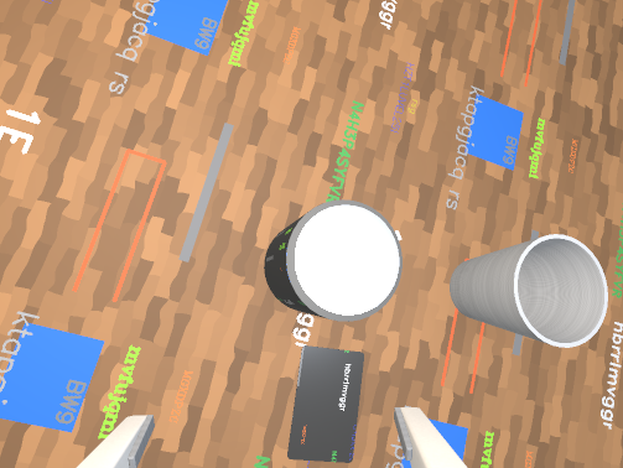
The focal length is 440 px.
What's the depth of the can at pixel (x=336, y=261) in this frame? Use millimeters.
262 millimeters
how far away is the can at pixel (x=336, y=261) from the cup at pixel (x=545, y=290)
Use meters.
0.206 meters
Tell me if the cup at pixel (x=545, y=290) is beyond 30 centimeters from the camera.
yes
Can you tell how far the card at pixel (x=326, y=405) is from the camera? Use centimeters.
36.1 centimeters
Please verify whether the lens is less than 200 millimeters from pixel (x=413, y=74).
no
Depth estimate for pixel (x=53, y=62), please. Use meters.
0.342 meters
